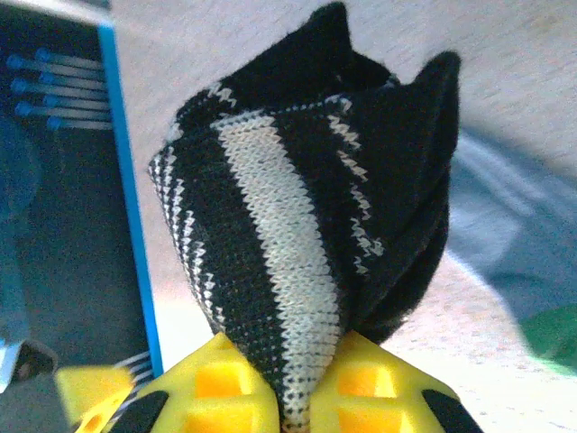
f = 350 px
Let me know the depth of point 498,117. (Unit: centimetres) 22.4
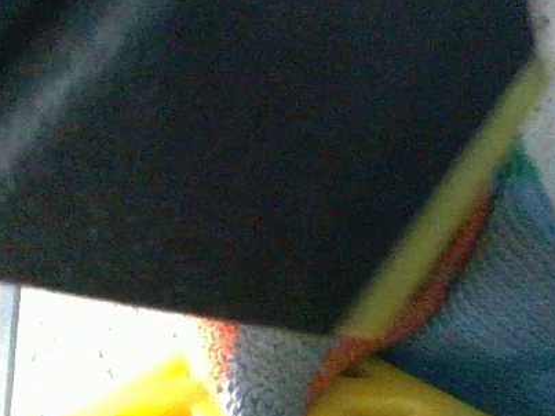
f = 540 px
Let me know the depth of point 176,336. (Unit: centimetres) 13.9
